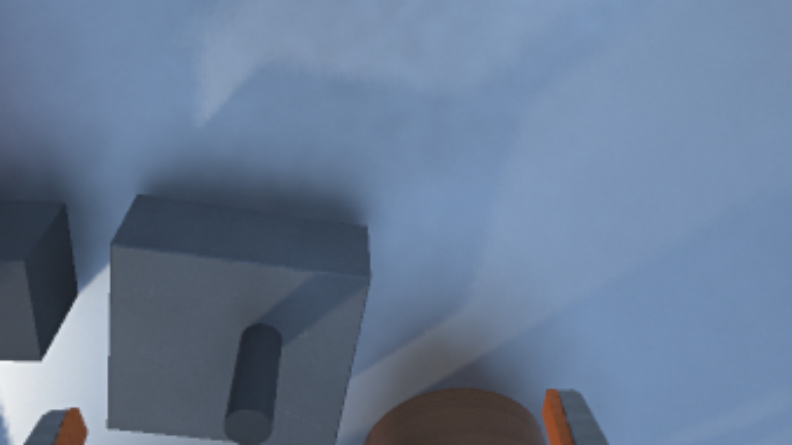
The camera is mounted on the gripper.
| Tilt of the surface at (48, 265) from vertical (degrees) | 0 |
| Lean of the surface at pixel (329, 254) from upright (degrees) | 0 |
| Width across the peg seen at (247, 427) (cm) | 1.2 |
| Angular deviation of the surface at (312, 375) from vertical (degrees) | 90 |
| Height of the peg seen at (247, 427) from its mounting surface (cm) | 3.4 |
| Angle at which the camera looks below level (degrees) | 61 |
